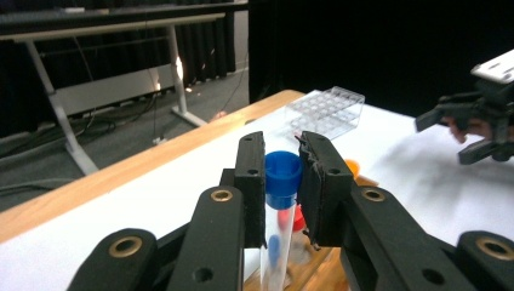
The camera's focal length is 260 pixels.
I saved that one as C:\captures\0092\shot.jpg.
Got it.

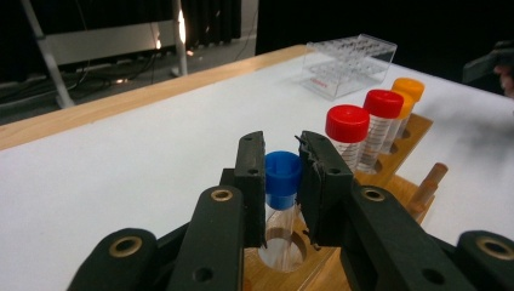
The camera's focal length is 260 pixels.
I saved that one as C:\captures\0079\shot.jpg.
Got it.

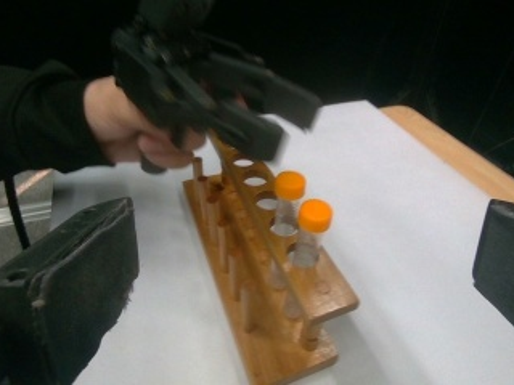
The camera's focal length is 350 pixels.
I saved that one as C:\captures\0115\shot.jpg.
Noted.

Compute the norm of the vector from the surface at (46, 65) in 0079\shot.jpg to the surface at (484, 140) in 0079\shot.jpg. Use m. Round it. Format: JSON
{"value_m": 1.72}
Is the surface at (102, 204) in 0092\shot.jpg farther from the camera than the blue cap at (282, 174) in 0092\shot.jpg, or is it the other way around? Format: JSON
{"value": "surface at (102, 204) in 0092\\shot.jpg"}
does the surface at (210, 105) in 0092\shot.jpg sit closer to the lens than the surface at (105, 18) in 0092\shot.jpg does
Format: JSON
{"value": false}
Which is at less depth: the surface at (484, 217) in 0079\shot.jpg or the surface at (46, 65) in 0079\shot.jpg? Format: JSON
{"value": "surface at (484, 217) in 0079\\shot.jpg"}
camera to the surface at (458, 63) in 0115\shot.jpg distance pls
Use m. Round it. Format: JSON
{"value_m": 1.34}
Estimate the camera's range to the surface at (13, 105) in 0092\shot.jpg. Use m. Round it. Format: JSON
{"value_m": 1.61}
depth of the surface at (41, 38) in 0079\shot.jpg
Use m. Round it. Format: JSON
{"value_m": 1.24}
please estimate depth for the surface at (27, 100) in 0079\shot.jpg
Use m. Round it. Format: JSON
{"value_m": 1.52}
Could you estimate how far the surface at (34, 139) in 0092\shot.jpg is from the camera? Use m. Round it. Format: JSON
{"value_m": 1.69}
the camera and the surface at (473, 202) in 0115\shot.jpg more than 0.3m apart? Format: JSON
{"value": true}
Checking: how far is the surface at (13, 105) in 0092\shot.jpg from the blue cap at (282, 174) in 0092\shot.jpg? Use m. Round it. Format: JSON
{"value_m": 2.16}
